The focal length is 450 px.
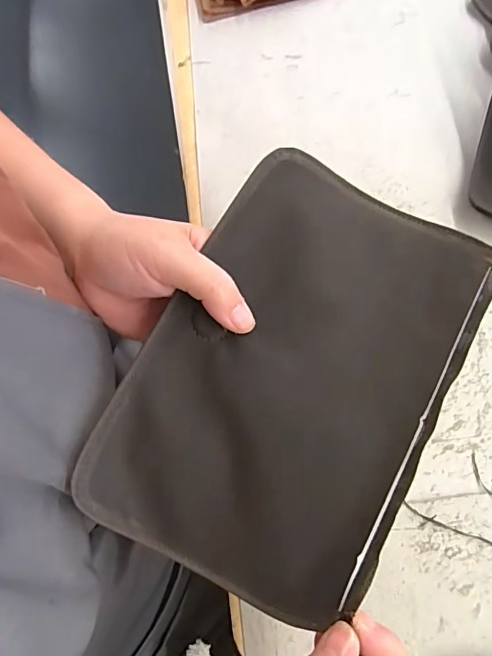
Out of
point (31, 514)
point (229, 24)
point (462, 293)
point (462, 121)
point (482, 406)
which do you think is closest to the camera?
point (31, 514)

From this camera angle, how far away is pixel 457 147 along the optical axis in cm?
39.3

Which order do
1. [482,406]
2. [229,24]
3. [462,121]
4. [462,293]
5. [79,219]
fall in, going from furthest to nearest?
[229,24] > [462,121] > [482,406] > [79,219] > [462,293]

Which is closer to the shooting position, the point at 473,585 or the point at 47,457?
the point at 47,457

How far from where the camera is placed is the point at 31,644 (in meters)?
0.18

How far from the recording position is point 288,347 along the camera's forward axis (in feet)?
0.77

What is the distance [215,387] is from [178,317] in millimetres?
42

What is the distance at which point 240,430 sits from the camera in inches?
8.78

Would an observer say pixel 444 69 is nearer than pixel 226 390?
No

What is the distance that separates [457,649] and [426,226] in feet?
0.88

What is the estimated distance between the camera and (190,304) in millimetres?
242

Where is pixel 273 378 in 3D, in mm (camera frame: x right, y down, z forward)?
(15, 28, 231)

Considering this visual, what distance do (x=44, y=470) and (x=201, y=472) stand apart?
7.1cm

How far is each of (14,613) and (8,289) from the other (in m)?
0.14

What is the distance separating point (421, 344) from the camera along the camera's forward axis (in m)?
0.22

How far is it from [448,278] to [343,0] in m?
0.36

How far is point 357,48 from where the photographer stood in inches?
17.14

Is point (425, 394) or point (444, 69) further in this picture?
point (444, 69)

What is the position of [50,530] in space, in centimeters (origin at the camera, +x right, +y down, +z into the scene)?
(-9.2, 9.7, 21.1)

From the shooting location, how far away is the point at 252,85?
1.424ft

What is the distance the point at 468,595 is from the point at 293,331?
215 millimetres

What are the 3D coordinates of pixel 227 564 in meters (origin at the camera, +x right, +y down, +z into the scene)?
(-0.009, 0.114, 0.202)

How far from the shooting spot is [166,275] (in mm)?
232
